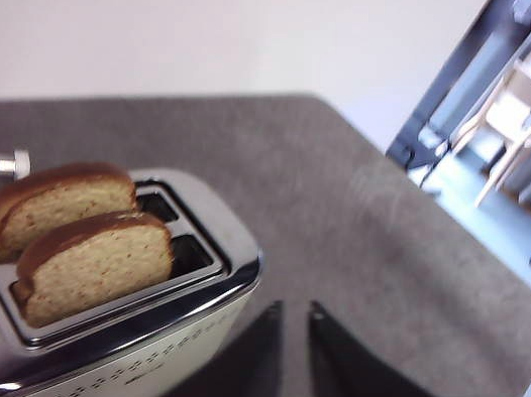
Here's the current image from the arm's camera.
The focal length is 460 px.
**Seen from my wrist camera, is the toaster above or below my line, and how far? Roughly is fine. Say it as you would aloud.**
Down eleven centimetres.

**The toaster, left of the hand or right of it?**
Left.

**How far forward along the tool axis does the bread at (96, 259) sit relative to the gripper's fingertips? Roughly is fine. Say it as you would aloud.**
Seventeen centimetres.

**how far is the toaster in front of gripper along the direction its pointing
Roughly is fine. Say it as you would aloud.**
Fifteen centimetres.

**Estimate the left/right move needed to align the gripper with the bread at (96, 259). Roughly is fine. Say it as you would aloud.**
Left thirteen centimetres.

